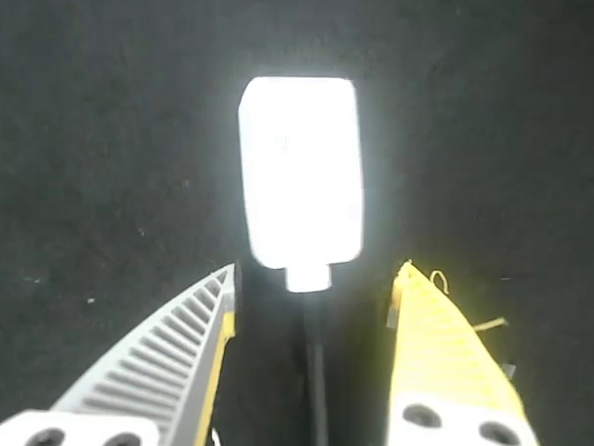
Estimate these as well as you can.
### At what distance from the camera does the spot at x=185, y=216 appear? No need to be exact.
14 cm

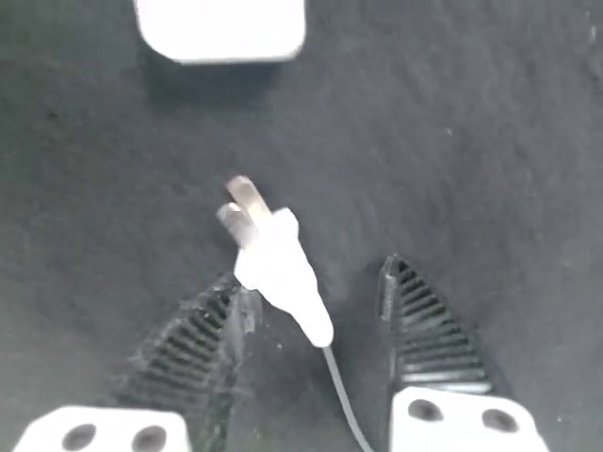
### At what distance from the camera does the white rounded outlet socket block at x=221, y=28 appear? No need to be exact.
10 cm

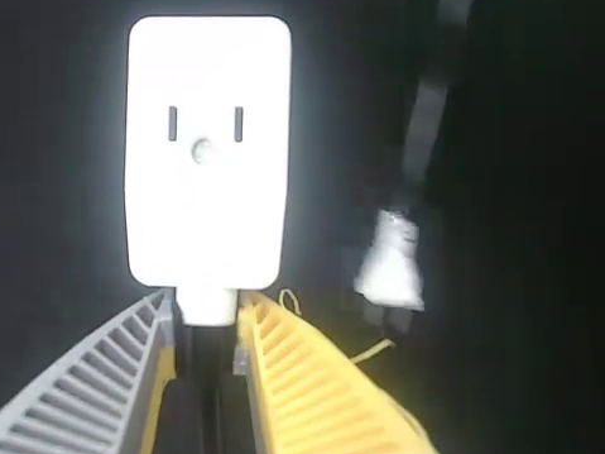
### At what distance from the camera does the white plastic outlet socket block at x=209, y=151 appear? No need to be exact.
11 cm

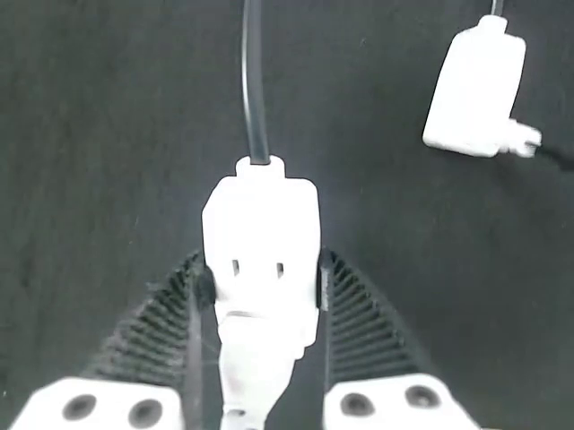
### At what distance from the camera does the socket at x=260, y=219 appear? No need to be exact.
12 cm

